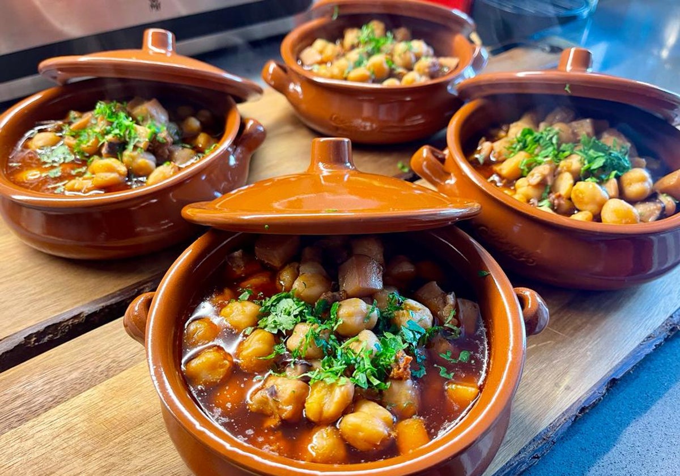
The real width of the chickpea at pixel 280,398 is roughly 0.6in.
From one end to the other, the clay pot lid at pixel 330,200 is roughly 4.0in.
